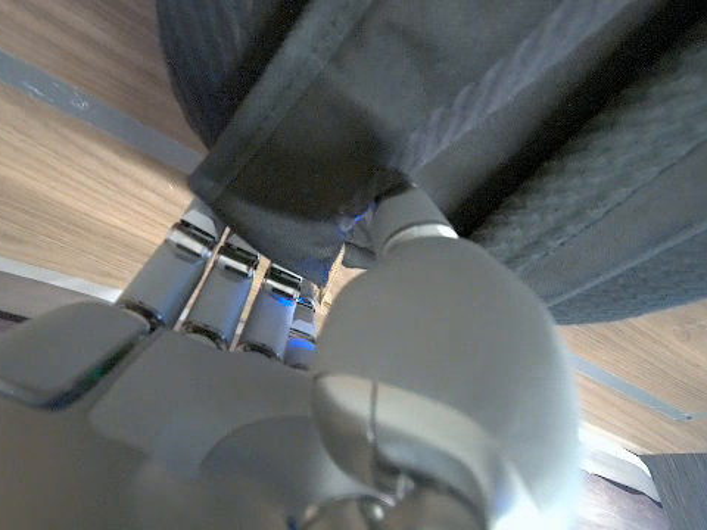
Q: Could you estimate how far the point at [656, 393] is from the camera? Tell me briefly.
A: The depth of the point at [656, 393] is 0.421 meters.
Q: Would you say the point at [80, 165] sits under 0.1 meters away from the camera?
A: no
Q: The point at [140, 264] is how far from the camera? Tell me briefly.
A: The range from the camera to the point at [140, 264] is 0.261 meters.
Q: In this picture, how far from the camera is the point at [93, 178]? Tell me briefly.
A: The point at [93, 178] is at a depth of 0.189 meters.
